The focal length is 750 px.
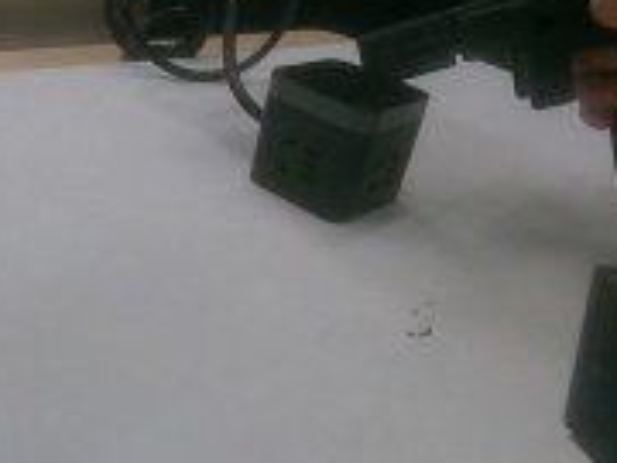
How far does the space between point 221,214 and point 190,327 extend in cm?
9.1

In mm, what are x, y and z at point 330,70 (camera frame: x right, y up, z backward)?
(9, 78, -375)

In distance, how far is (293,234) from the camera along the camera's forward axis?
33.9 cm

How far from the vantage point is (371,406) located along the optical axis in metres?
0.25

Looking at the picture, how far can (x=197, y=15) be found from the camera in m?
0.55

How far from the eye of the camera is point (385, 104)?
34.8cm

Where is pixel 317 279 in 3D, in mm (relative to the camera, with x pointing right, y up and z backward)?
(2, -20, -310)

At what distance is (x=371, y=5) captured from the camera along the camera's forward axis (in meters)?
1.08

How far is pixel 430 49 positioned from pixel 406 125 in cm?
3.7

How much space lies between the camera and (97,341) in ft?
0.78

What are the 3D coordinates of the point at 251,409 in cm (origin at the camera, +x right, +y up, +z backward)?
(-1.8, -5.5, -23.0)

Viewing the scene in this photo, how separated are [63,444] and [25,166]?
17.7 centimetres

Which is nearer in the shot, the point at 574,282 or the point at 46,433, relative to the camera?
the point at 46,433

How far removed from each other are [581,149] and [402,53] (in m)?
0.24

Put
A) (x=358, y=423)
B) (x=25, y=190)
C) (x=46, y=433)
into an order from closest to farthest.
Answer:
(x=46, y=433) → (x=358, y=423) → (x=25, y=190)

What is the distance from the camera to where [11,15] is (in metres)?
1.56

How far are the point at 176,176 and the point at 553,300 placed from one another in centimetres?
17.7

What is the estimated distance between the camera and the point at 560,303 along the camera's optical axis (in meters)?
0.34

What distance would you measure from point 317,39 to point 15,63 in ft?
0.94

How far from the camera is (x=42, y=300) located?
25.0 cm

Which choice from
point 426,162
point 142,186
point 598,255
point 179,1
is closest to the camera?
point 142,186

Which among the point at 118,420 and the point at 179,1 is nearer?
the point at 118,420

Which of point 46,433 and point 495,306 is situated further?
point 495,306
